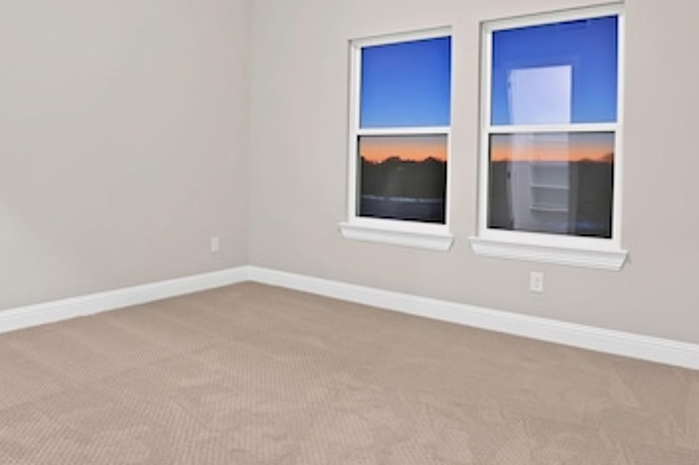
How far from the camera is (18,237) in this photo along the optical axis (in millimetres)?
3593

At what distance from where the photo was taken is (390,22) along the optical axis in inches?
173

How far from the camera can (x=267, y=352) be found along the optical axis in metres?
3.51

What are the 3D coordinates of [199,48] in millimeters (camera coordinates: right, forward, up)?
(-1203, 4685, 1472)

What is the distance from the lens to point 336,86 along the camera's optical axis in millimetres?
4739

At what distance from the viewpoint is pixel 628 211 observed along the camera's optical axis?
3.71 m

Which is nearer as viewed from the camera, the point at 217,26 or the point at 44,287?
the point at 44,287

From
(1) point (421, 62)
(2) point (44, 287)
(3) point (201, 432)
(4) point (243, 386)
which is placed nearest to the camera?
(3) point (201, 432)

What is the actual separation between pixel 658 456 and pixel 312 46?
352 centimetres

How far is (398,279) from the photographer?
15.0 feet

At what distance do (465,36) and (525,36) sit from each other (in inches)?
14.4

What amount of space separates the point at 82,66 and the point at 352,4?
2.05 m

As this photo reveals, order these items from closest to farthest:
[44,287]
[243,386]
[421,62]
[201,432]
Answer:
[201,432] → [243,386] → [44,287] → [421,62]

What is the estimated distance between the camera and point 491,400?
302cm

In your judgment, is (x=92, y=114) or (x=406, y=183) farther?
(x=406, y=183)

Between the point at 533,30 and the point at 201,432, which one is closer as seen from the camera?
the point at 201,432

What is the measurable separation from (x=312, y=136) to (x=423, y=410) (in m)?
2.64

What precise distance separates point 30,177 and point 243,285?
2.06 meters

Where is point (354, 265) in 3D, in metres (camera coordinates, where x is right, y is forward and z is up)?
(0.02, 4.77, -0.24)

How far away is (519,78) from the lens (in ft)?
13.5

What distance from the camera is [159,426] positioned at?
8.25ft

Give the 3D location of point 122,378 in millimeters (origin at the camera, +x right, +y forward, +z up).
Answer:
(-1135, 2999, -723)

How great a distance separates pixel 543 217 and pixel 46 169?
3.20 meters
